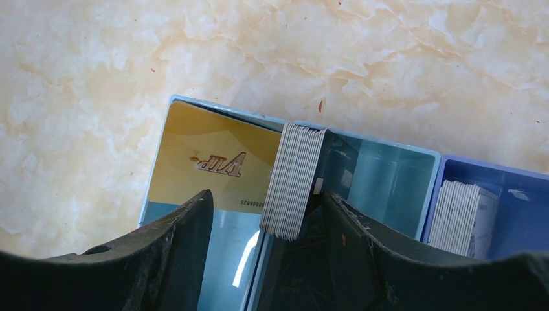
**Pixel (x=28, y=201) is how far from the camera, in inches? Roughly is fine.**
10in.

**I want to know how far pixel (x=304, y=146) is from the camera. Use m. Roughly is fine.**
0.13m.

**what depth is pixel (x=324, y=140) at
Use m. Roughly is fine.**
0.14m.

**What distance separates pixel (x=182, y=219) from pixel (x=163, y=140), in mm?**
63mm.

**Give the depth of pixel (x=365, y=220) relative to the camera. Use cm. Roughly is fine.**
10cm.

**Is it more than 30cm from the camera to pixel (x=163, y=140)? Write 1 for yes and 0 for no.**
0

